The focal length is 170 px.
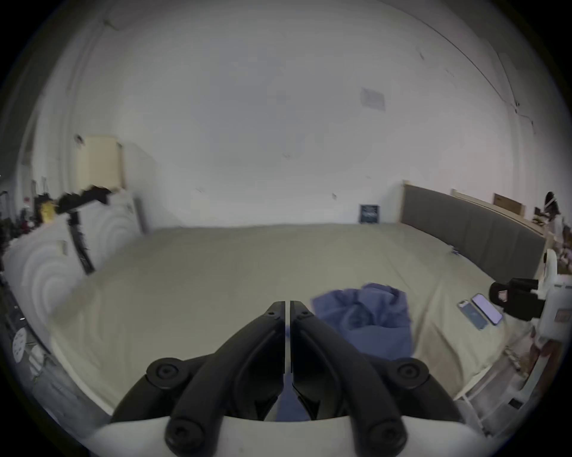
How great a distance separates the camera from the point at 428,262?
0.604m

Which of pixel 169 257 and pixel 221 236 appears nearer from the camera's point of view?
pixel 169 257

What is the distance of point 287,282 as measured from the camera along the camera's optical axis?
61.2 centimetres

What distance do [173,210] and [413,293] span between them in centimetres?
161.3

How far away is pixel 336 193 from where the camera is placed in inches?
45.97

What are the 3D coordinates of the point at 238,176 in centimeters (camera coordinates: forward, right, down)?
(113.0, -34.0, -37.2)

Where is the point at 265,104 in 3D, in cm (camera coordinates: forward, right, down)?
(97.7, -14.3, -87.7)

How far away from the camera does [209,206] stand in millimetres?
1192

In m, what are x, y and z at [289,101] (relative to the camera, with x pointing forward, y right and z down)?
(0.971, 0.020, -0.894)

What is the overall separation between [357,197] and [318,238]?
0.477m

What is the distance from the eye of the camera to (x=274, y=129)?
3.396ft

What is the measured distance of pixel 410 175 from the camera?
1.111m

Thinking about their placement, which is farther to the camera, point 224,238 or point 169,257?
point 224,238

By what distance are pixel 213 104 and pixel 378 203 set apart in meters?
1.471

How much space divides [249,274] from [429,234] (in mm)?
1165

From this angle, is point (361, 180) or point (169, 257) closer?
point (169, 257)

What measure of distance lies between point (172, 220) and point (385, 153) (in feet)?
5.877

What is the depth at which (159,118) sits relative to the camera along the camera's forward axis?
95.7cm

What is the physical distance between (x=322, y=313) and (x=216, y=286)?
40.0cm

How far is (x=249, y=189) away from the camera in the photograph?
1.158 meters

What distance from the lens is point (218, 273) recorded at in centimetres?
67.8
